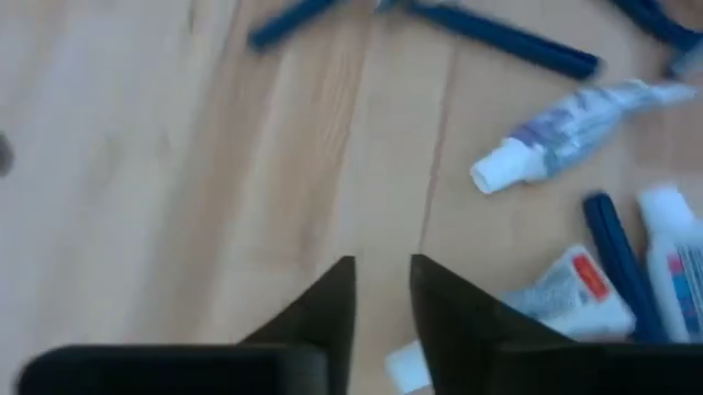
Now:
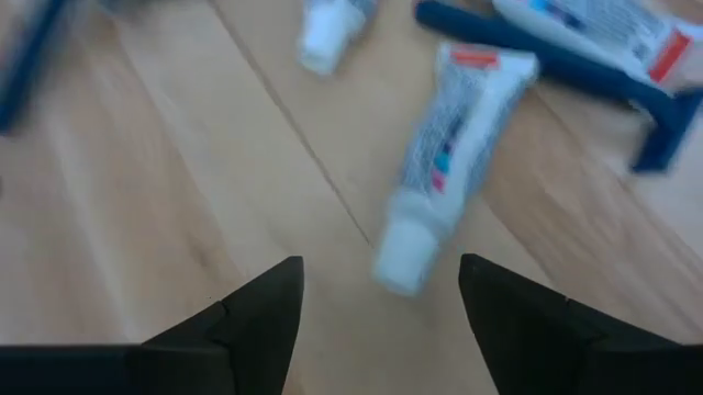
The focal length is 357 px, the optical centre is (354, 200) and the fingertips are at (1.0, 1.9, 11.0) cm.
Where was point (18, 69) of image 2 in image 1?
[298, 7]
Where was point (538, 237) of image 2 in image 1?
out of view
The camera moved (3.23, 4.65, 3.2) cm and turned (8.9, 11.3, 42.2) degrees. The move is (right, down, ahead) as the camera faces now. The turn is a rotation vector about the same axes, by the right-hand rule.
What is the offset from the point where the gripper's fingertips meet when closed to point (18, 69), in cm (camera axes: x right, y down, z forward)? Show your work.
Same point in image 1: (298, 7)
Lens distortion: small
With the camera's turn undone = (298, 7) rotated by (-8.9, -11.3, -42.2) degrees = (132, 169)
Disparity in x = 132 − 18 = 114 px
Pixels from centre = 132 − 354 = -222 px
Depth = (focal length × move right − pixels from centre × move ahead) / disparity = (357 × 3.23 − (-222) × 3.2) / 114 = (1153.11 − (-710.4)) / 114 = 1863.51 / 114 = 16.3 cm
Right of the camera ≈ -15.5 cm
Down from the camera ≈ -6.1 cm
From the fingertips = (right, down, depth) − fingertips = (-15.5, -6.1, 16.3) − (1.0, 1.9, 11.0) = (-16.5, -8.0, 5.3) cm
If I closed now, would that point be between the fingertips? no
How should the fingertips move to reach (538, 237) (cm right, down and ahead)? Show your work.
Same point in image 1: out of view, so can't triangulate
Depth by eye ≈ 12.6 cm
Right of the camera = (x − centre x) × depth / focal length = (538 − 354) × 12.6 / 357 = 6.5 cm
Down from the camera = (y − centre y) × depth / focal length = (237 − 200) × 12.6 / 357 = 1.3 cm
From the fingertips = (right, down, depth) − fingertips = (6.5, 1.3, 12.6) − (1.0, 1.9, 11.0) = (5.5, -0.6, 1.6) cm
If I closed now, would that point be between the fingertips? no
